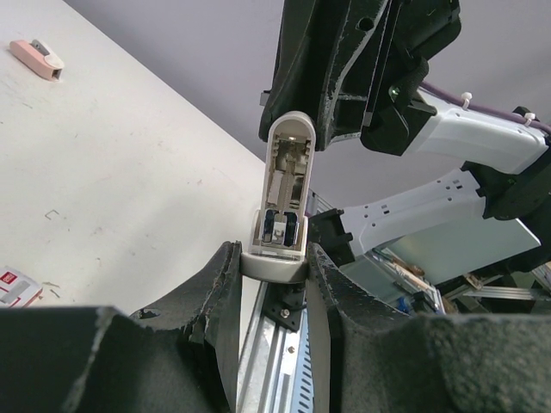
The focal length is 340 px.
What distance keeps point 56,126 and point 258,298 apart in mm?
381

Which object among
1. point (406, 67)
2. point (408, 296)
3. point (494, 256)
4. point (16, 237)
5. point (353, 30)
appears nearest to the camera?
point (353, 30)

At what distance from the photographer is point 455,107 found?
1.176 feet

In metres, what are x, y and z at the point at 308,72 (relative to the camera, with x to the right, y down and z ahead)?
(0.017, -0.071, 0.175)

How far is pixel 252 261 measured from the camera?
0.433 feet

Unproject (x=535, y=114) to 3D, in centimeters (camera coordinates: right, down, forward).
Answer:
(51.7, -19.1, 66.3)

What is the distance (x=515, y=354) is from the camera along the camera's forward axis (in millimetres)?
31

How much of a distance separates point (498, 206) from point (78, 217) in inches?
21.11

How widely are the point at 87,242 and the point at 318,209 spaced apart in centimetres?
53.8

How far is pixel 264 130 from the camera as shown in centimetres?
16.2

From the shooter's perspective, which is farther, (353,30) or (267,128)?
(353,30)

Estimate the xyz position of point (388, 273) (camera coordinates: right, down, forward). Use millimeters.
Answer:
(290, 163, 865)

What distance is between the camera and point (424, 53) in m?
0.287

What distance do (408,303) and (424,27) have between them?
66.2 centimetres

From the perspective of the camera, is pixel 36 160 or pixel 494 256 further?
pixel 494 256

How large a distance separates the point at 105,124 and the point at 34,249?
24.5 cm

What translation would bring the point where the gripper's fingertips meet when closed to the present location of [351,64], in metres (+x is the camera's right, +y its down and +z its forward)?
(0.041, -0.096, 0.032)

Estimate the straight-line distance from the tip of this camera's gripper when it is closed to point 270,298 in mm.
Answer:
402

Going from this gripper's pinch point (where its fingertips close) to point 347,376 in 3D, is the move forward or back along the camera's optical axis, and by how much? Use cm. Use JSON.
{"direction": "back", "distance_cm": 9.2}

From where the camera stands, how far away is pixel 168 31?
27.11 inches

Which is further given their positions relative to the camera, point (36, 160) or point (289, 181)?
point (36, 160)

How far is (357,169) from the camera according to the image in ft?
2.650

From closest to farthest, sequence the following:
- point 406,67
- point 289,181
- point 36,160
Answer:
point 289,181, point 406,67, point 36,160

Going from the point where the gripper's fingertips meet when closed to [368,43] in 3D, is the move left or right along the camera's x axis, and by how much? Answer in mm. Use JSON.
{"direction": "right", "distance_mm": 55}

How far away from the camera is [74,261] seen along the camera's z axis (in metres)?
0.373

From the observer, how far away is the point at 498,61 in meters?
0.622

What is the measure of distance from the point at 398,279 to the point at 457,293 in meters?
2.163
